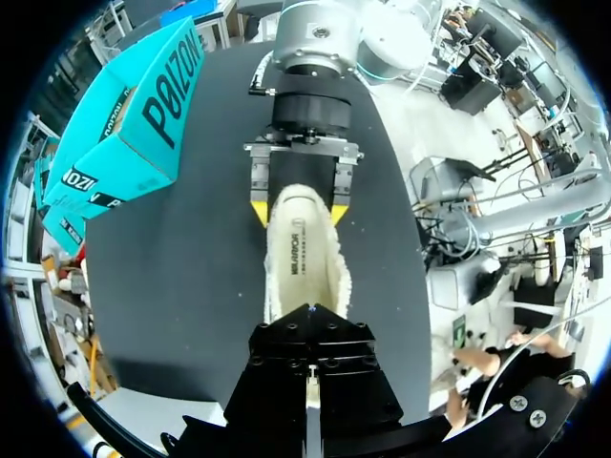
am i right that the point at (308, 61) is further from camera than the point at (375, 128)
Reply YES or NO.
NO

Is the point at (235, 288) less than 50 cm out from the lens? Reply YES or NO.
YES

What's the depth of the point at (215, 174) in this frame?
approximately 27.6 cm

What's the depth to the point at (328, 194)?
approximately 29.3 cm

How far back from the lens is the point at (368, 266)?
approximately 28.6 cm

Depth estimate for the point at (435, 207), please.
approximately 90.4 cm

From the point at (215, 174), how far is the point at (368, 266)?
approximately 27.1 cm

